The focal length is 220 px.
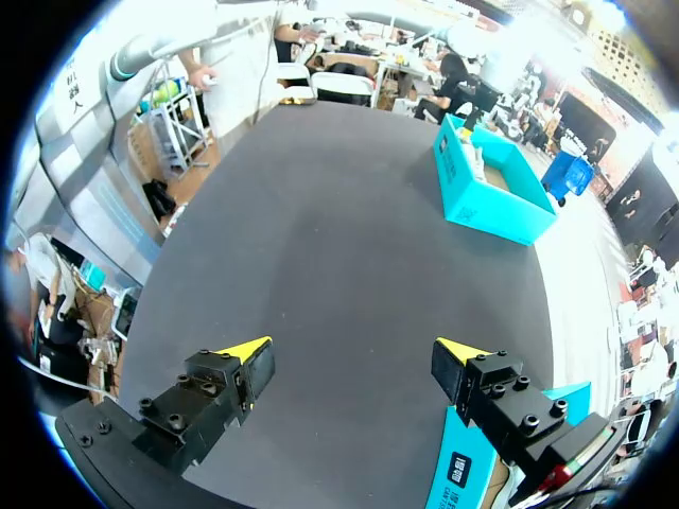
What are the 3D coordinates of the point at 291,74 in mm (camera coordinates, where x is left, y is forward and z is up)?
(498, 1252, 1468)

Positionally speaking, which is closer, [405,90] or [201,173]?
[201,173]

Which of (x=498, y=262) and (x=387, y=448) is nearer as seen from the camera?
(x=387, y=448)

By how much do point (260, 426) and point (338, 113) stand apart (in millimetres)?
957

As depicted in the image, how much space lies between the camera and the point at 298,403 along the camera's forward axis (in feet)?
0.940

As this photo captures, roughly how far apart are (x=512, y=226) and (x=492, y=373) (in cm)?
55.1

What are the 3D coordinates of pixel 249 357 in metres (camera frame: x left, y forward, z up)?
(0.046, 0.084, -0.043)

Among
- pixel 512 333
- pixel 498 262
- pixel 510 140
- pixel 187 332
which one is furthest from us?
pixel 510 140

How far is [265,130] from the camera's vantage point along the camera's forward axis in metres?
0.625

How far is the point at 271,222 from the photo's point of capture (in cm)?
44.2

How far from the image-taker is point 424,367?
1.104 feet

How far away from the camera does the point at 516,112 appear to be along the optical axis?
2.707 metres

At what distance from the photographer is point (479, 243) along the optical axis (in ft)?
1.593

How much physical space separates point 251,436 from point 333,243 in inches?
15.17

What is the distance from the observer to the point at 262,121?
26.04 inches

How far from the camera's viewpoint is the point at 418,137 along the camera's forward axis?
702 millimetres

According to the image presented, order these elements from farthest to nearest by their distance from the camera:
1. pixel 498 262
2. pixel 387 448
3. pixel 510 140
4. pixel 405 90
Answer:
pixel 510 140 → pixel 405 90 → pixel 498 262 → pixel 387 448

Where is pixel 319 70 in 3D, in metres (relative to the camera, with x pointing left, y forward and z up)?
(0.240, 1.117, 1.321)

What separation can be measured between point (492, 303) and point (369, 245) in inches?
11.68

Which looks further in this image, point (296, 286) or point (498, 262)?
point (498, 262)

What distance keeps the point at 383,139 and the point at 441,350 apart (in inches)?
28.12

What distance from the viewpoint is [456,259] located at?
0.453m

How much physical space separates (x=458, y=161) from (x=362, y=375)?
503 mm
